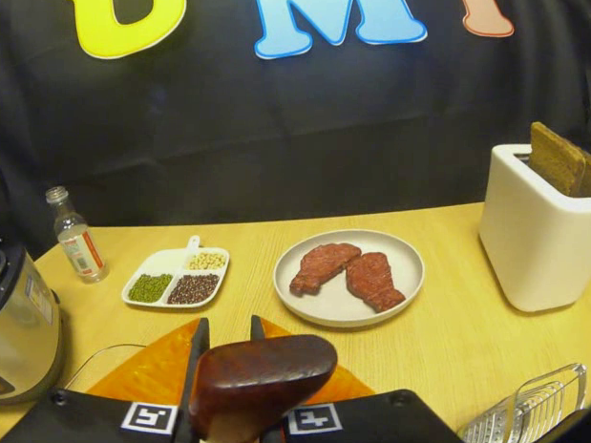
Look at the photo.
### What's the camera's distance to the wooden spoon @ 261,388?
0.056 m

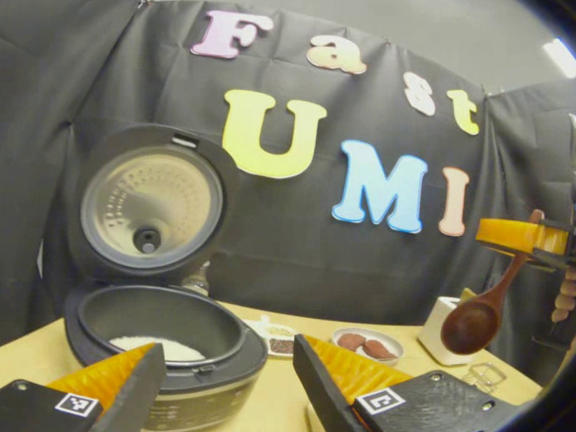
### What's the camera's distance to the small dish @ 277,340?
0.621 m

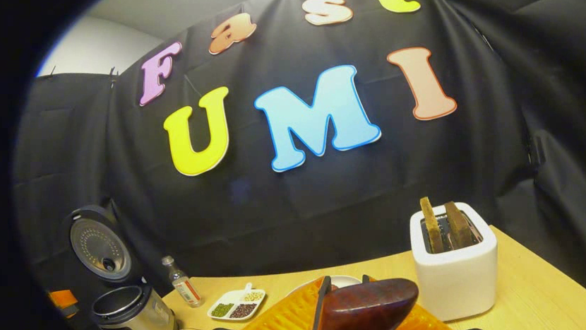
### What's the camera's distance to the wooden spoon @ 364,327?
0.048 m

